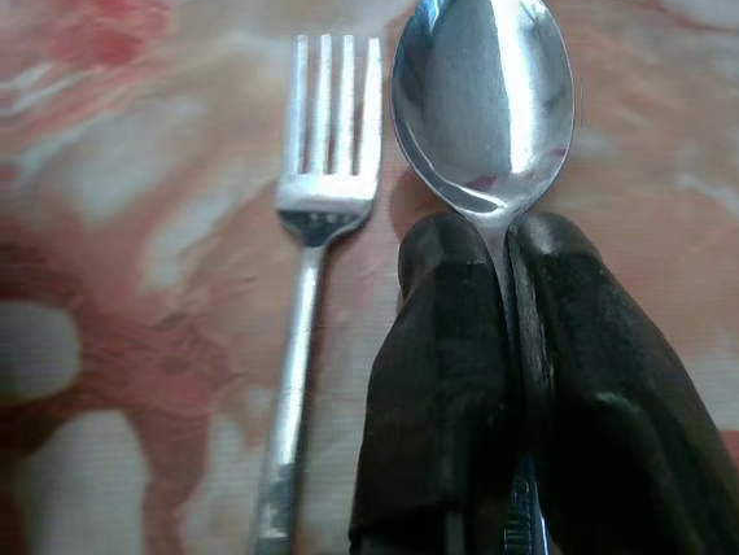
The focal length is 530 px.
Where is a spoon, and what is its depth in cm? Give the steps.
Position in the image: (482, 82)
Opposite edges: (399, 141), (555, 176)
Span in the image = sqrt((555 - 399)^2 + (176 - 141)^2) = 160 px
Actual span: about 3.7 cm
Depth = focal length * actual span / span in the image = 530 * 3.7 / 160 = 12.3 cm
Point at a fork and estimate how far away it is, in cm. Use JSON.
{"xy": [327, 188], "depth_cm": 11.8}
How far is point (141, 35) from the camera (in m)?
0.158
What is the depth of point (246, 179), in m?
0.124
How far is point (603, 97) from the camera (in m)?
0.137
